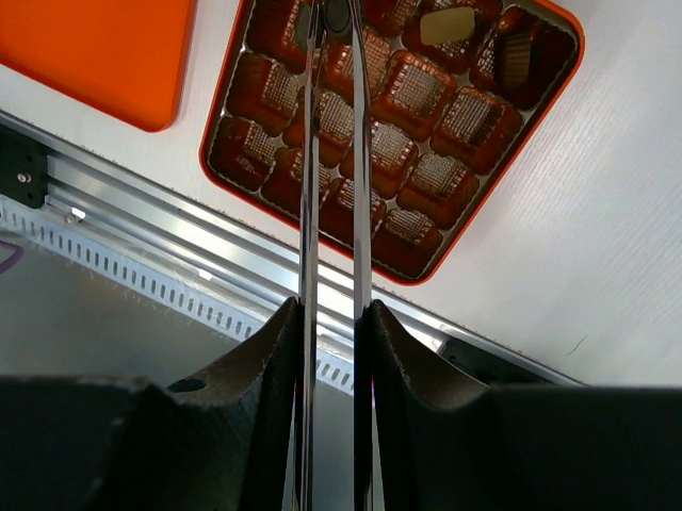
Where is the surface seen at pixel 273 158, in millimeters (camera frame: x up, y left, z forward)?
(73, 52, 313)

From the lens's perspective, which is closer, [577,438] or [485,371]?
[577,438]

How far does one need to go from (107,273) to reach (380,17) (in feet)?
1.205

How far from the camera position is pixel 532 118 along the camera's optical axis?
0.230 metres

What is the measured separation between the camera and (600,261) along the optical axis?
308mm

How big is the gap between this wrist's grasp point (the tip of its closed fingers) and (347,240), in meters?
0.151

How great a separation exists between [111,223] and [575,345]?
0.438m

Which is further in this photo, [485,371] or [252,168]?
[485,371]

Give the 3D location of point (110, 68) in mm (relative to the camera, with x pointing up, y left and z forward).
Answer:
(151, 188, 334)

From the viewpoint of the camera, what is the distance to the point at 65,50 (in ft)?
1.104

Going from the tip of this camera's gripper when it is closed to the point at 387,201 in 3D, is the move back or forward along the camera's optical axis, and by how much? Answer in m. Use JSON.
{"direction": "forward", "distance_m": 0.118}

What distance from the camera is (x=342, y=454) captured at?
1.550 ft

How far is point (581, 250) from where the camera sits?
0.308 metres

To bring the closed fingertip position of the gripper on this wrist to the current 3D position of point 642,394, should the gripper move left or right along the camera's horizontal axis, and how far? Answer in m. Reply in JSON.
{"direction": "right", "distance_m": 0.027}

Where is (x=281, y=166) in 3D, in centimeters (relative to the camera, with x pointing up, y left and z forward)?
(6.3, 4.4, 29.9)

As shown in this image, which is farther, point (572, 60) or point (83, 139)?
point (83, 139)

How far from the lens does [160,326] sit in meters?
0.454

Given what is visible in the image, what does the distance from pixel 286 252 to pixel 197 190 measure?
9.5 cm

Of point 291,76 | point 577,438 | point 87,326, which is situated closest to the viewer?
point 577,438

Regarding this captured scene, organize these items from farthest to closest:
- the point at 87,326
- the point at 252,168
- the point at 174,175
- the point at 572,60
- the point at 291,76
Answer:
1. the point at 87,326
2. the point at 174,175
3. the point at 252,168
4. the point at 291,76
5. the point at 572,60

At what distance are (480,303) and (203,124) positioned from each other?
10.70 inches

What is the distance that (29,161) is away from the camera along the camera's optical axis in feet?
1.271

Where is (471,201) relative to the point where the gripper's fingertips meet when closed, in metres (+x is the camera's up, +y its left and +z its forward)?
(0.051, -0.082, 0.108)

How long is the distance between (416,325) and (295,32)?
9.93 inches

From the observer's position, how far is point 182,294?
1.394 feet

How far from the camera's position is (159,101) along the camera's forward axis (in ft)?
1.102

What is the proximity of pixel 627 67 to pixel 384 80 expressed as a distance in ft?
0.485
